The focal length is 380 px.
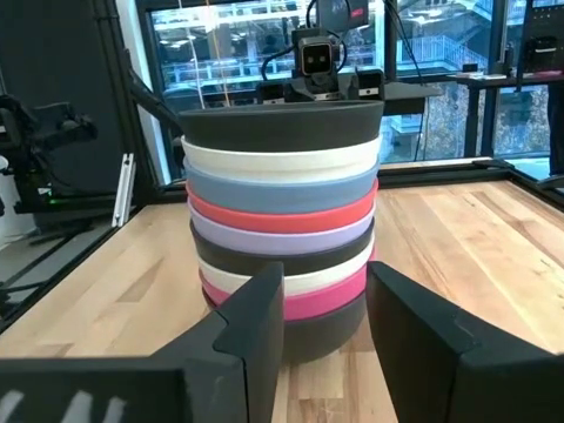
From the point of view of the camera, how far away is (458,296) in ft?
1.31

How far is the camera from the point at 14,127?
2.248ft

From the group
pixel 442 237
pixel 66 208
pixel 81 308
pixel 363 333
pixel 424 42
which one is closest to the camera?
pixel 363 333

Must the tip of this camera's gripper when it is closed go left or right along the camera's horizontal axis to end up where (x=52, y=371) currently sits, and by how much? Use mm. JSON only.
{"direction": "left", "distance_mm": 35}

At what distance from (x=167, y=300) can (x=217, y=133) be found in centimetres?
28.5

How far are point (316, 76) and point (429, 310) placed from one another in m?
0.53

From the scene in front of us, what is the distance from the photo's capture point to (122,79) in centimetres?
72.4

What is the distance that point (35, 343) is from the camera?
0.40 m

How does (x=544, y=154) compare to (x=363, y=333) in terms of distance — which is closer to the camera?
(x=363, y=333)

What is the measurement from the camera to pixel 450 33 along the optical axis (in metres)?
3.42

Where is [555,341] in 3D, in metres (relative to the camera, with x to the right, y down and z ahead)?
(0.242, 0.115, 0.325)

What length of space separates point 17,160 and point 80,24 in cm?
299.3

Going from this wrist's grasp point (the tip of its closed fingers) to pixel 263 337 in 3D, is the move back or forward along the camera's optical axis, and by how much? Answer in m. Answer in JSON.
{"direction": "back", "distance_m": 0.038}

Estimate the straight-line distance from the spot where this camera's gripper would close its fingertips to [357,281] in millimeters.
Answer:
198

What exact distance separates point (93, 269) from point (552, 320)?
56.0 cm

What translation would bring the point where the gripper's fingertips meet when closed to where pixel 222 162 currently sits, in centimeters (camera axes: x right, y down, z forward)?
(-5.1, -4.9, 13.0)

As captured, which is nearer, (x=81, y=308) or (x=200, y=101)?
(x=81, y=308)

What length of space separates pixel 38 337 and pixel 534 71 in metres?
2.66

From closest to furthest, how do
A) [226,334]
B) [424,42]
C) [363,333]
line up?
[226,334], [363,333], [424,42]

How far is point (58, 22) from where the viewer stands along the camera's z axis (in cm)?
304.1

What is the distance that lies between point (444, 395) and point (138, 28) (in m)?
4.09

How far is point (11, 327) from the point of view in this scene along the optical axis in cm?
43.0

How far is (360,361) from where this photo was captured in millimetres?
329

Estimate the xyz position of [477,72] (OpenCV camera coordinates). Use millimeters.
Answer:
(1393, -990, 2646)

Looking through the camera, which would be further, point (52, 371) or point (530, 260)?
point (530, 260)

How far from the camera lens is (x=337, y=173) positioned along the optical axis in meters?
0.24

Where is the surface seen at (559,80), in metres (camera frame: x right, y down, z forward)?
(1.649, -0.777, 2.182)
